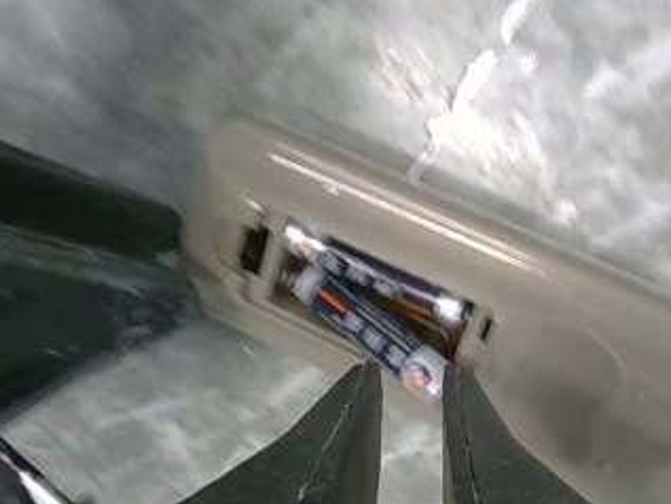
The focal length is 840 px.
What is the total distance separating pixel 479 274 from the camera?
0.550ft

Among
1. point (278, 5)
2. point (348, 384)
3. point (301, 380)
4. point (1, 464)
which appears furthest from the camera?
point (1, 464)

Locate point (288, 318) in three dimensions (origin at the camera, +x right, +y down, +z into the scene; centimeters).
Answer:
(-1.0, 1.5, 19.0)

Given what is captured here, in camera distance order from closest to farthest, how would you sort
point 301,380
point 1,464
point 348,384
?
1. point 348,384
2. point 301,380
3. point 1,464

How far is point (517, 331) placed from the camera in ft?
0.541

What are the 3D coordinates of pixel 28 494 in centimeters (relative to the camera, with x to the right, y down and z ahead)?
(-9.8, 7.8, 27.9)

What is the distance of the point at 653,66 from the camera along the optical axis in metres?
0.161

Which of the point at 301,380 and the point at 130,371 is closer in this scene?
the point at 301,380

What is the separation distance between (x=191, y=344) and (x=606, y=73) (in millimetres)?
131

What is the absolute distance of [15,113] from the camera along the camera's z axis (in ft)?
0.793

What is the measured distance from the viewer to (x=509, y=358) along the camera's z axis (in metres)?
0.167

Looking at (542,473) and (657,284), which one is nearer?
(542,473)

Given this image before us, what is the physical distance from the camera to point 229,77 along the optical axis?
0.207 m

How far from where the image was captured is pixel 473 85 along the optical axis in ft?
0.589

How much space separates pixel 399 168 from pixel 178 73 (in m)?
0.062

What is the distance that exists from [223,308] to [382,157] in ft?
0.167

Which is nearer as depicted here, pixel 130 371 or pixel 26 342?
pixel 26 342

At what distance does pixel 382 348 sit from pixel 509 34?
7.1cm

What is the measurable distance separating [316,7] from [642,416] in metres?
0.114

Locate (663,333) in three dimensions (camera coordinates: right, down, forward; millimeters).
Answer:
(64, 16, 155)

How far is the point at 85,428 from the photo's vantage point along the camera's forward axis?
26.1 cm

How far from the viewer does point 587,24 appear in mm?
165

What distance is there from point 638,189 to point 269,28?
9.2 centimetres
